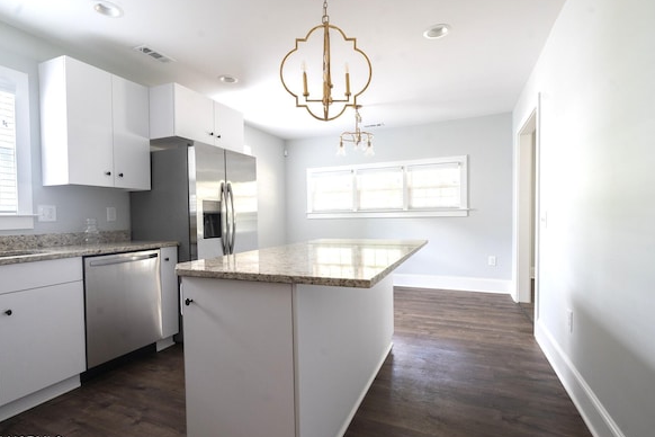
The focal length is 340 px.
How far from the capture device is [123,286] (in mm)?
2397

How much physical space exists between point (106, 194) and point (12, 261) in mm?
1195

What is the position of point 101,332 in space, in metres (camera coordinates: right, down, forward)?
(-1.54, 0.78, 2.25)

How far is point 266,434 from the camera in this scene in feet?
4.24

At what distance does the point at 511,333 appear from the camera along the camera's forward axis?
3063mm

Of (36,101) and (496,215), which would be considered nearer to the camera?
(36,101)

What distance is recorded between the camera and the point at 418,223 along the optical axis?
5.07 m

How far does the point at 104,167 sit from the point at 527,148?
4.20 meters

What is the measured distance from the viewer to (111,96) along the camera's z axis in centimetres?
263

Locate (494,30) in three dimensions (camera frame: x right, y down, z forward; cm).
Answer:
(122, -137, 250)

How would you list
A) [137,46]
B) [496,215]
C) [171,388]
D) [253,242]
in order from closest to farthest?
[171,388] < [137,46] < [253,242] < [496,215]

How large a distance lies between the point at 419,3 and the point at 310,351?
7.12ft

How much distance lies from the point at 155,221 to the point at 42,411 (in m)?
1.55

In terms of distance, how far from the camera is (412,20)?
2351 mm

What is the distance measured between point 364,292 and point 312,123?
3318 mm

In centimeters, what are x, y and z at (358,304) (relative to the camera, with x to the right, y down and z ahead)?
(18, 50, 194)

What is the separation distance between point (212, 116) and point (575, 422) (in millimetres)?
3586

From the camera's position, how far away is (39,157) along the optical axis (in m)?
2.45

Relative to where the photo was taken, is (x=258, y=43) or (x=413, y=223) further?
(x=413, y=223)

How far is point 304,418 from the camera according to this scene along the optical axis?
127cm

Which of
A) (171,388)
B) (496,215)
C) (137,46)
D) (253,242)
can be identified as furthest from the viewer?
(496,215)

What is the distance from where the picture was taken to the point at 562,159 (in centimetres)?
221

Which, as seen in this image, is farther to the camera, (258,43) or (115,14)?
(258,43)
